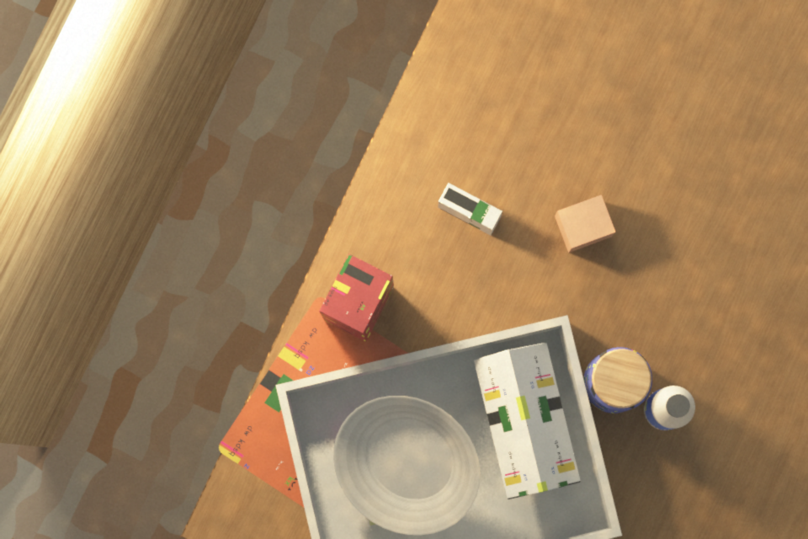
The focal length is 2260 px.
the plate at x=406, y=465 to the box at x=527, y=420 dist: 0.17 metres
depth reading for the box at x=527, y=420: 2.97 metres
farther of the spot at pixel x=364, y=103 and the plate at x=406, y=465: the spot at pixel x=364, y=103
the block at x=585, y=223 depth estimate: 3.04 metres
the spot at pixel x=74, y=291 distance from viewpoint: 3.39 metres
